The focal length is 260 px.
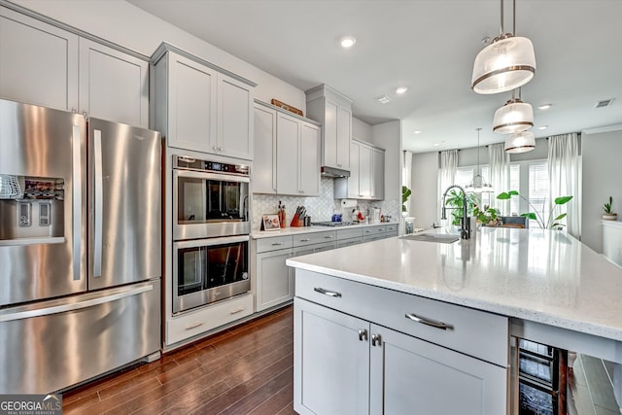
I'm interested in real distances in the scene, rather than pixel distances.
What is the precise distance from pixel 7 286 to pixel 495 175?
337 inches

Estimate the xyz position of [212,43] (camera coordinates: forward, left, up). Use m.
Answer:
(2.89, 1.08, 1.79)

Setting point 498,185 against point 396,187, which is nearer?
point 396,187

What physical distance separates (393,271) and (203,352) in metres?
1.88

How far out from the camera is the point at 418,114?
494cm

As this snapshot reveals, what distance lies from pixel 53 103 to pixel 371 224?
4213 millimetres

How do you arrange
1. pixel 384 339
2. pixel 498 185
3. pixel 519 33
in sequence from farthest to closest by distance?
pixel 498 185 > pixel 519 33 > pixel 384 339

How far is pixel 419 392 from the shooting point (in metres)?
0.99

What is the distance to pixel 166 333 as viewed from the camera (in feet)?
6.98

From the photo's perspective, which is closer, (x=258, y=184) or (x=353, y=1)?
(x=353, y=1)

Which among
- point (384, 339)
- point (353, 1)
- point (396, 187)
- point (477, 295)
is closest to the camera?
point (477, 295)

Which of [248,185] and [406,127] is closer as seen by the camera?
[248,185]

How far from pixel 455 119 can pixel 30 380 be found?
20.9 ft

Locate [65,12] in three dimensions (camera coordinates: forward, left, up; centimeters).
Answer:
(199, 185, 147)

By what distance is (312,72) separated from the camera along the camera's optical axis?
137 inches

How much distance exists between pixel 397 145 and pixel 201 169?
4155mm

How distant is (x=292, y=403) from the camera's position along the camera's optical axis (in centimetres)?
162

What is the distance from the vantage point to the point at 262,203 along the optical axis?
3.50 m

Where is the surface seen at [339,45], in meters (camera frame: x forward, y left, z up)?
(2.87, -0.31, 1.76)

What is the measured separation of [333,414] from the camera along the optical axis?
1.24 meters

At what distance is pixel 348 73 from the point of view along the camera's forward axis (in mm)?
3502

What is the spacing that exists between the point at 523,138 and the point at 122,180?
4081mm

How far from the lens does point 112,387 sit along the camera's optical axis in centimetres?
176
